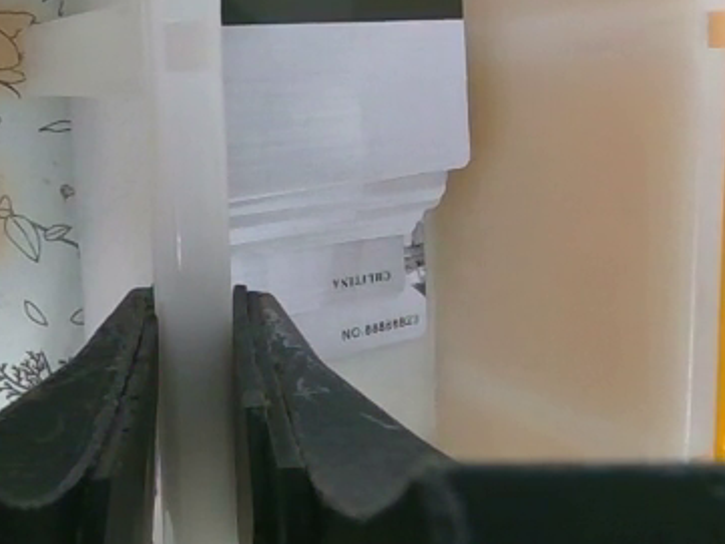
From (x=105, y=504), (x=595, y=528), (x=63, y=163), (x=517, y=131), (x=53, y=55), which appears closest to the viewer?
(x=595, y=528)

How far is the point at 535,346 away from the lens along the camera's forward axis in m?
0.224

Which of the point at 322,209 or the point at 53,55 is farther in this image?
the point at 322,209

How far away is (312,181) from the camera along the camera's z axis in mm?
201

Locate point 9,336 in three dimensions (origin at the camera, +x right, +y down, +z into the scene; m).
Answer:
(-0.081, 0.015, 0.190)

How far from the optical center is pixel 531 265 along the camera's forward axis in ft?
0.726

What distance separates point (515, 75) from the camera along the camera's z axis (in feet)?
0.695

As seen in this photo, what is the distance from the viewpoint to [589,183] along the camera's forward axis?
8.01 inches

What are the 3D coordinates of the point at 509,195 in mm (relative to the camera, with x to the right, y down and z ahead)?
(35, -19, 222)

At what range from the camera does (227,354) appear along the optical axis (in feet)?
0.423

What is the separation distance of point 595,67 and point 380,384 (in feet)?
0.322

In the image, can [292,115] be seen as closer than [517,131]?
Yes

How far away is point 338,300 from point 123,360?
0.125 meters

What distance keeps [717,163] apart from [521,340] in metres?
0.067

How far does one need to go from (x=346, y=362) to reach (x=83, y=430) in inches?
5.99

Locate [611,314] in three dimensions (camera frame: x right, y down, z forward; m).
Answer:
(0.054, 0.009, 0.205)

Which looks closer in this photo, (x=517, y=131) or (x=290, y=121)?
(x=290, y=121)

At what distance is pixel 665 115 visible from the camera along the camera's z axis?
18.5cm

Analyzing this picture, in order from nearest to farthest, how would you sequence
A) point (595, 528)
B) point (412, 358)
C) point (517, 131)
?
point (595, 528) → point (517, 131) → point (412, 358)

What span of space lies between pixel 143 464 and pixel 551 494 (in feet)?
0.252

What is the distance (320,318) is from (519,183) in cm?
5.9

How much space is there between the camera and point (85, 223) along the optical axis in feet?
0.623

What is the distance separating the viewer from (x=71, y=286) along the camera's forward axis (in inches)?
7.70
